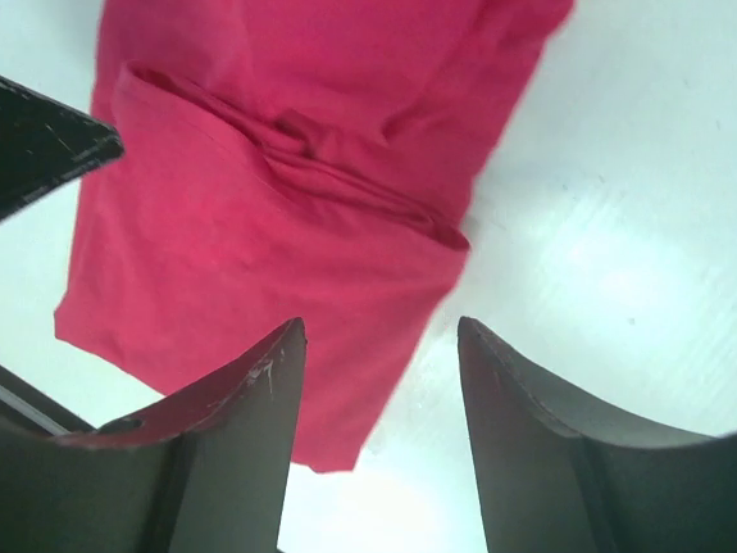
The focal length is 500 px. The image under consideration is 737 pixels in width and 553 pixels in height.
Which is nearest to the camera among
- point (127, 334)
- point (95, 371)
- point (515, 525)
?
point (515, 525)

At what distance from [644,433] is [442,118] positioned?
20.5 cm

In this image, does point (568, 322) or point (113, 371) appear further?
point (113, 371)

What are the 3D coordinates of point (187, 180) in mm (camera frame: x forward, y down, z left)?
(284, -54, 102)

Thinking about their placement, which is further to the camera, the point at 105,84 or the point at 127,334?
the point at 127,334

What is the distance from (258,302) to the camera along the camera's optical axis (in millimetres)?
286

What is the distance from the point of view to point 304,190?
26.7 cm

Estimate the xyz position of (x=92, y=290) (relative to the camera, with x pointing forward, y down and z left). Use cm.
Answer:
(31.7, 0.9, 17.2)

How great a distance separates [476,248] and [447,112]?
0.072m

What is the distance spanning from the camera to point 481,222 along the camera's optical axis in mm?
262

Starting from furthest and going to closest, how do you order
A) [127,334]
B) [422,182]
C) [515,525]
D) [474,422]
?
1. [127,334]
2. [422,182]
3. [474,422]
4. [515,525]

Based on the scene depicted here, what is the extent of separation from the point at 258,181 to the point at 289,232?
32 millimetres

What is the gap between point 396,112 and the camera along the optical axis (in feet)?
0.787

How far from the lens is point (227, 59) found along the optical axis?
26.1 cm

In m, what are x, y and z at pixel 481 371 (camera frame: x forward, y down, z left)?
(0.113, 0.022, -0.026)

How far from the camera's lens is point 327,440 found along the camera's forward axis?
0.298m

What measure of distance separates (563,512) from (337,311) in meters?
0.221

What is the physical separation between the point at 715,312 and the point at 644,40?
5.34 inches

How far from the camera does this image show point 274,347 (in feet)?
0.384

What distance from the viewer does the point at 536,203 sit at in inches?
9.93

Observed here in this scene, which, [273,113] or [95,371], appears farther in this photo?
[95,371]

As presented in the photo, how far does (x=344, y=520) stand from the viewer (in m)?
0.329

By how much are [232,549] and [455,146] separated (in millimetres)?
210
